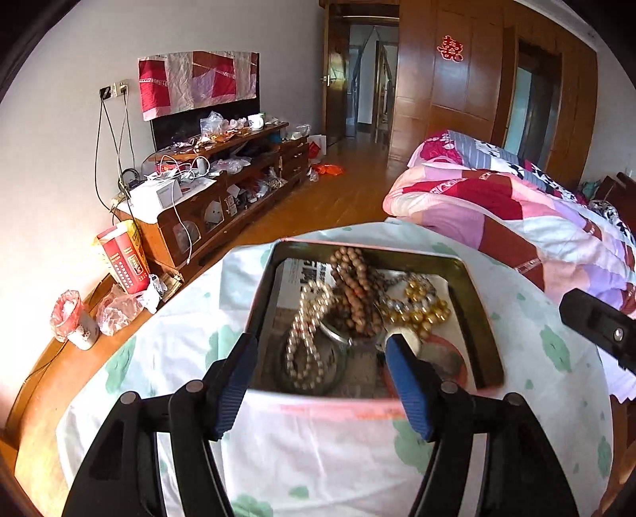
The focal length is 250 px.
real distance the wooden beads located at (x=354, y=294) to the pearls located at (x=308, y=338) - 2 inches
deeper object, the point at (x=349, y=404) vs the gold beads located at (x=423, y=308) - the gold beads located at (x=423, y=308)
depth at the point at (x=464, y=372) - 7 inches
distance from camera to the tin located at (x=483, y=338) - 7 inches
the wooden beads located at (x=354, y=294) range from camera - 8 inches
